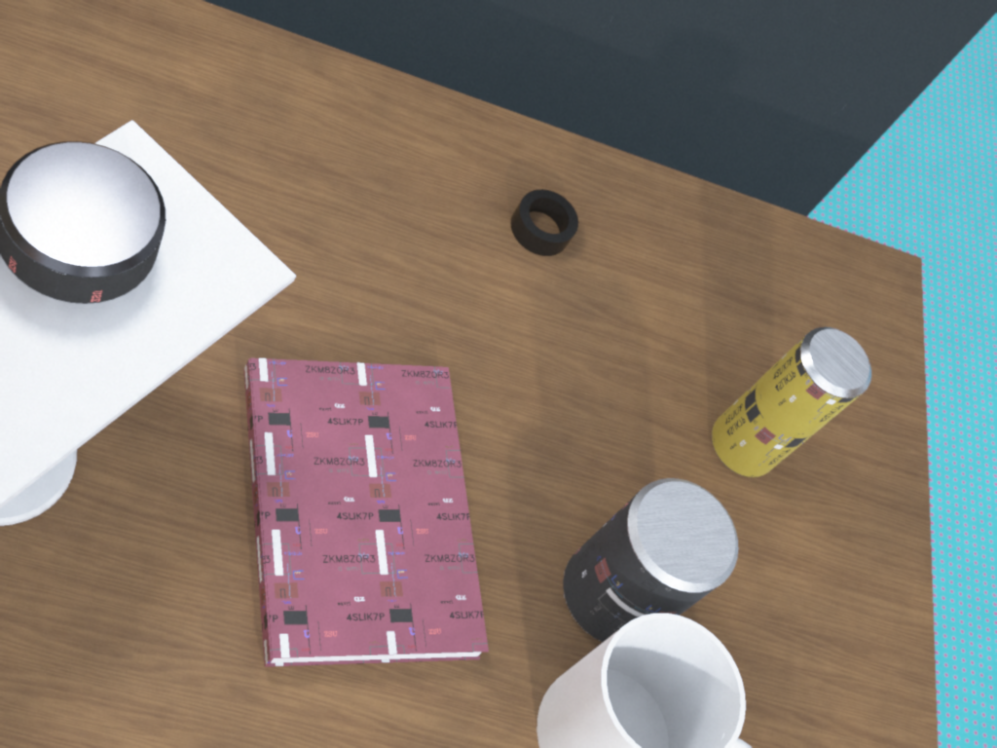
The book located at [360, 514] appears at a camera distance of 36 inches.
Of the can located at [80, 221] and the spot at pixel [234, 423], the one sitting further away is the spot at pixel [234, 423].
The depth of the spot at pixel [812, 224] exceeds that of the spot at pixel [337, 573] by 12 inches.
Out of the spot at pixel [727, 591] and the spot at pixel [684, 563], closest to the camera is the spot at pixel [684, 563].
